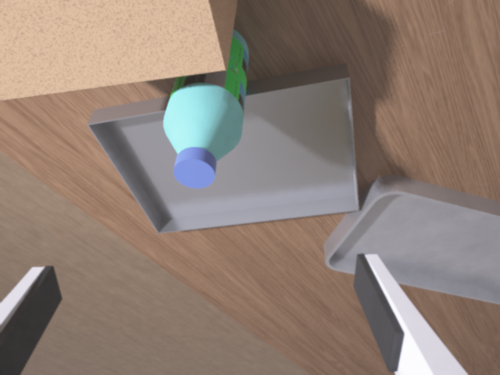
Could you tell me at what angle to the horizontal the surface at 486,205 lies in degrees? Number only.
90
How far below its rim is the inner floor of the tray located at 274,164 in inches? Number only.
1.0
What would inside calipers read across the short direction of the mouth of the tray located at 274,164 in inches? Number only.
7.9
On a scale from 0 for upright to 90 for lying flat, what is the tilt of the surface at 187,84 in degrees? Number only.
0
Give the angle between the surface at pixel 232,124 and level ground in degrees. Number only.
61
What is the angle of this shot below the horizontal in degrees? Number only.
43
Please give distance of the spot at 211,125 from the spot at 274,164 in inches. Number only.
8.8
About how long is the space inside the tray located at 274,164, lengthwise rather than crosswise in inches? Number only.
11.1
